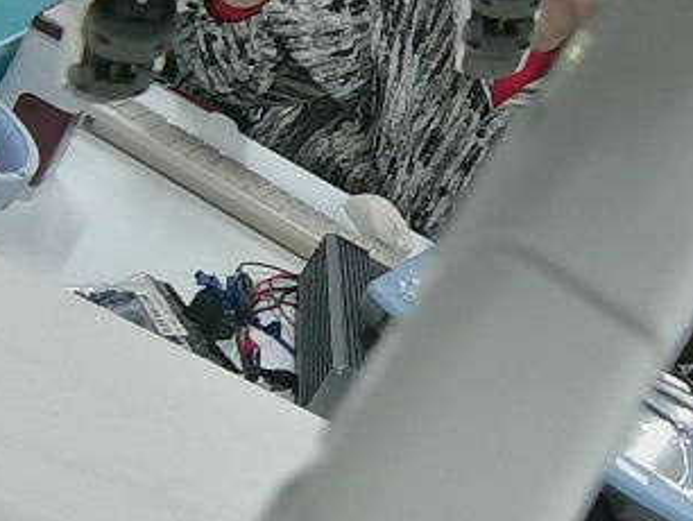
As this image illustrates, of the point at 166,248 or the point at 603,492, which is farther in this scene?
the point at 166,248

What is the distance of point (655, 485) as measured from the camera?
2.381ft

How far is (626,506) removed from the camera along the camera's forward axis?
27.82 inches

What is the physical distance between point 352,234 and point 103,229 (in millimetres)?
305

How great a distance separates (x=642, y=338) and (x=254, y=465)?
1.478 feet

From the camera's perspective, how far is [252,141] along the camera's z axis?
1.189 m

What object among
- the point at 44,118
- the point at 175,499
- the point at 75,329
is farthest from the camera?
the point at 44,118

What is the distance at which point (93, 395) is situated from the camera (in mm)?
492

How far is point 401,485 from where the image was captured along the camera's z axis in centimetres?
7.9

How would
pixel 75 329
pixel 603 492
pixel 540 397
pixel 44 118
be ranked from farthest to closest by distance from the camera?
pixel 44 118 > pixel 603 492 > pixel 75 329 > pixel 540 397

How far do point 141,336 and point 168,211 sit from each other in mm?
407

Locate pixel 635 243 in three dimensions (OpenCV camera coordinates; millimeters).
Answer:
(21, -1, 76)

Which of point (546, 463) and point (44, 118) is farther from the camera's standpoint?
point (44, 118)

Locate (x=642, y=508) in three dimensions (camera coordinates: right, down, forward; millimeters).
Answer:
(199, 167, 704)

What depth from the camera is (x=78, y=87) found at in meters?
0.188

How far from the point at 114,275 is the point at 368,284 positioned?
192mm

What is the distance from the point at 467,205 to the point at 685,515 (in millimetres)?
688

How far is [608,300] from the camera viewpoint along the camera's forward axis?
0.077 meters

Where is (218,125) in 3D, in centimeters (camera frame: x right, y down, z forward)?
(-14.2, -15.1, 117.2)

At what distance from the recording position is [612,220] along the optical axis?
0.250ft

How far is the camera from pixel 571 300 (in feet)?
0.254
